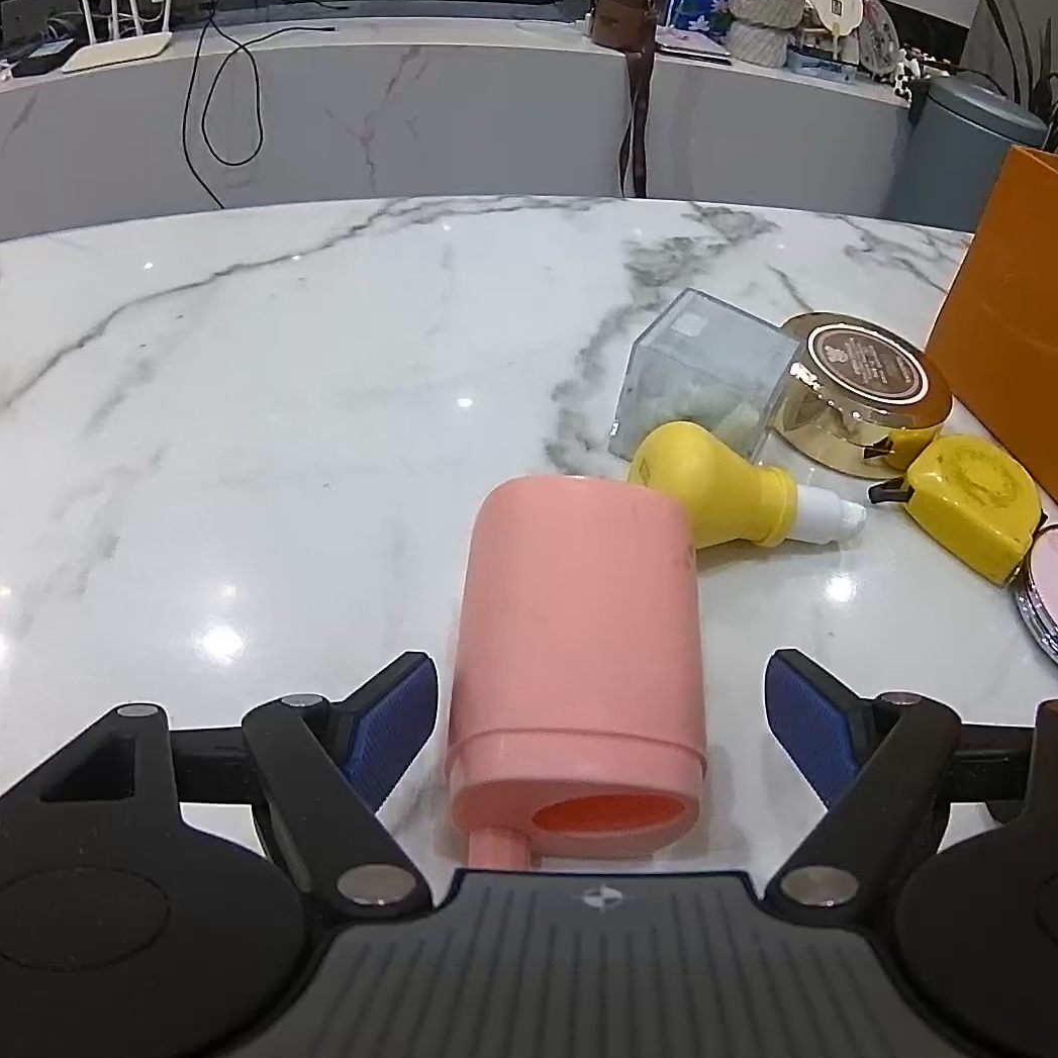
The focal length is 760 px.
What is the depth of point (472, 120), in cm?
115.7
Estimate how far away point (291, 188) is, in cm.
116.1
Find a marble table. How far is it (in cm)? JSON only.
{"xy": [143, 418], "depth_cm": 23.6}
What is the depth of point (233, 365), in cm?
26.3
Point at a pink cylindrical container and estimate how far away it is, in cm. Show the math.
Pixel: (578, 661)
Endpoints: (454, 672), (702, 672)
Span in the image = 702 − 454 = 248 px
True span ≈ 4.9 cm
Distance = focal length × true span / span in the image = 760 × 4.9 / 248 = 15.0 cm
